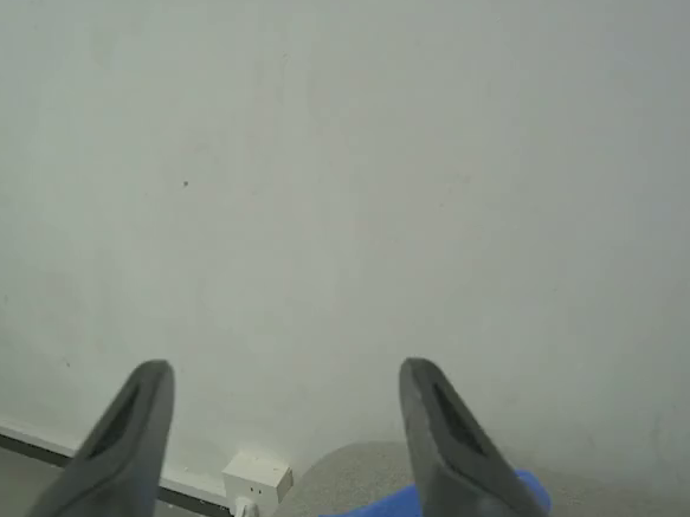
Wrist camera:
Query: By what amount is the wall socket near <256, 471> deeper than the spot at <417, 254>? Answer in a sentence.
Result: From the viewpoint, the wall socket near <256, 471> is farther than the spot at <417, 254> by approximately 9.2 inches.
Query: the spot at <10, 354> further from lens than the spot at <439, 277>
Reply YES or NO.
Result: YES
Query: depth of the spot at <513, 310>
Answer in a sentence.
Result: In camera coordinates, the spot at <513, 310> has a depth of 22.5 inches.
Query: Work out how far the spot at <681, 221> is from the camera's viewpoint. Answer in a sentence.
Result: Relative to the camera, the spot at <681, 221> sits at a depth of 19.0 inches.
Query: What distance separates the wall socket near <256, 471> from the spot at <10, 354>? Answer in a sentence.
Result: Taking depth into account, the wall socket near <256, 471> and the spot at <10, 354> are 19.3 inches apart.
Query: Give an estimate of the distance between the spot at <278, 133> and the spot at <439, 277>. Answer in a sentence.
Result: A straight line from the spot at <278, 133> to the spot at <439, 277> would be 8.4 inches long.
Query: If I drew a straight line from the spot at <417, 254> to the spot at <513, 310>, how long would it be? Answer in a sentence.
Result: Measured point to point, the spot at <417, 254> and the spot at <513, 310> are 4.1 inches apart.
